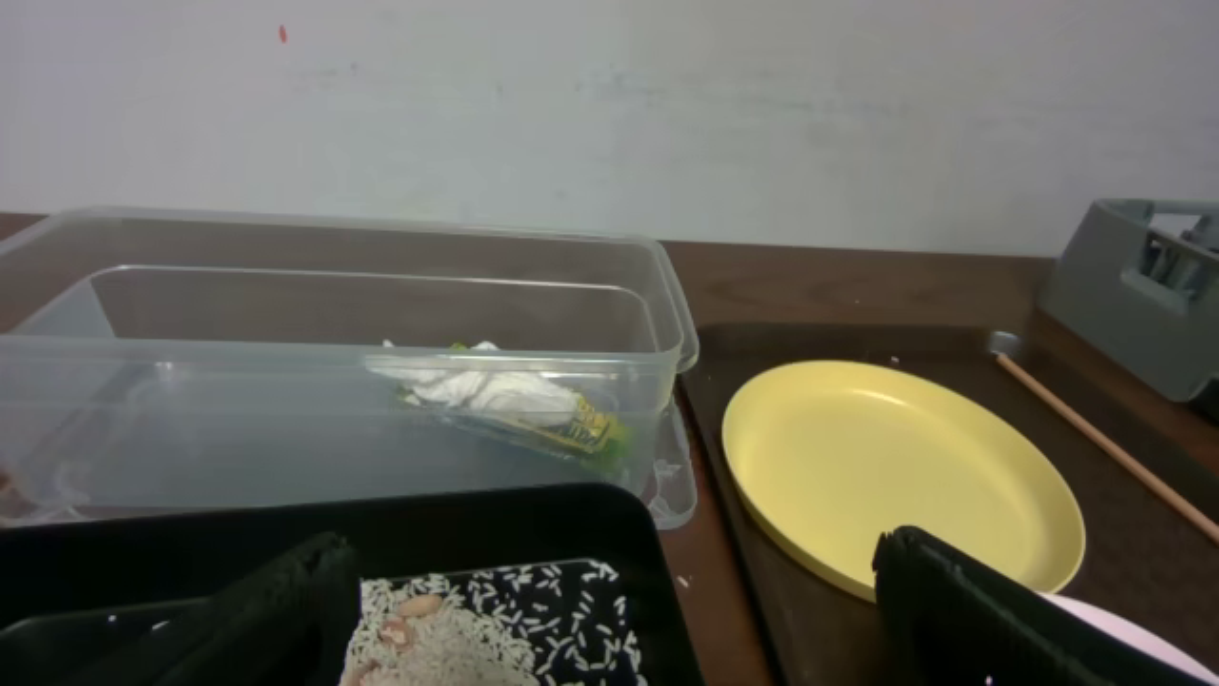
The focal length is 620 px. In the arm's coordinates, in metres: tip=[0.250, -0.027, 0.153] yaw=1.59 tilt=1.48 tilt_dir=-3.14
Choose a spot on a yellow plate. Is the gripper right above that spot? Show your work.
Yellow plate: pixel (865, 454)
Going straight down, the gripper lands: below the image
Gap right in the image ≈ 0.164 m
Gap up in the image ≈ 0.209 m
Image right, in the arm's axes = (cos(yaw), sin(yaw)) = (cos(1.59), sin(1.59)) = (-0.019, 1.000)
Image up, in the arm's axes = (-sin(yaw), cos(yaw)) = (-1.000, -0.019)
Move = gap right * image right + gap up * image up = 0.164 * (-0.019, 1.000) + 0.209 * (-1.000, -0.019) = (-0.212, 0.160) m
Goal = tip + move = (0.250, -0.027) + (-0.212, 0.160) = (0.038, 0.133) m
Distance to move = sqrt((-0.212)^2 + 0.160^2) = 0.266 m
Lined up (within 0.02 m)? 0.266 >= 0.02, so no
